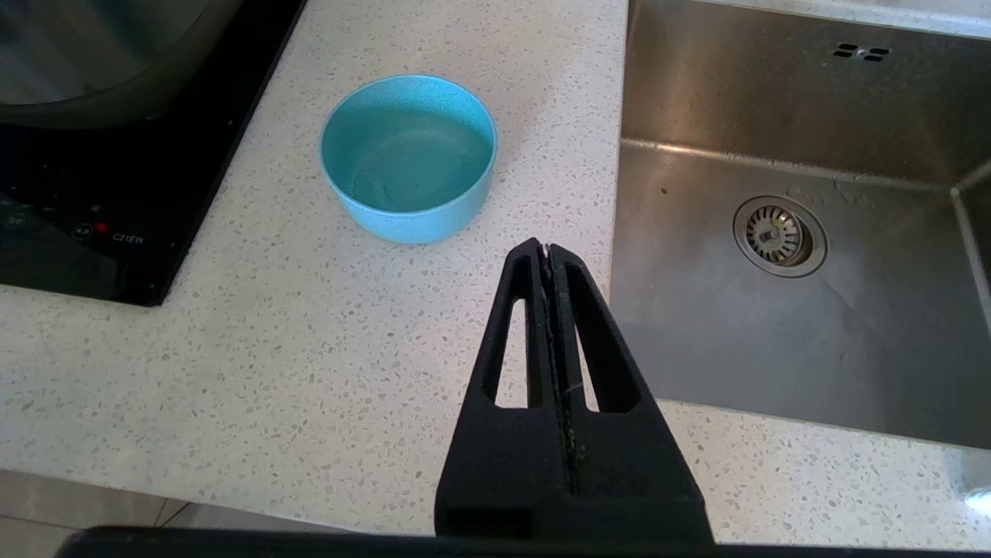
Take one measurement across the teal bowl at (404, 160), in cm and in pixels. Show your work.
Physical span ≈ 12.1 cm
Edges: (389, 239), (421, 74)
Apparent span = √((421 − 389)² + (239 − 74)²) = 168 px
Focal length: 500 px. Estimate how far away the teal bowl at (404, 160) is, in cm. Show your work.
Depth = focal length × physical span ÷ apparent span = 500 × 12.1 ÷ 168 = 36.0 cm
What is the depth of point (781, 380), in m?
0.458
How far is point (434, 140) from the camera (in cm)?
39.0
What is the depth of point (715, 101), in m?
0.525
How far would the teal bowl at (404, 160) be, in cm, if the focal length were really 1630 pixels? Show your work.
Depth = focal length × physical span ÷ apparent span = 1630 × 12.1 ÷ 168 = 117.4 cm
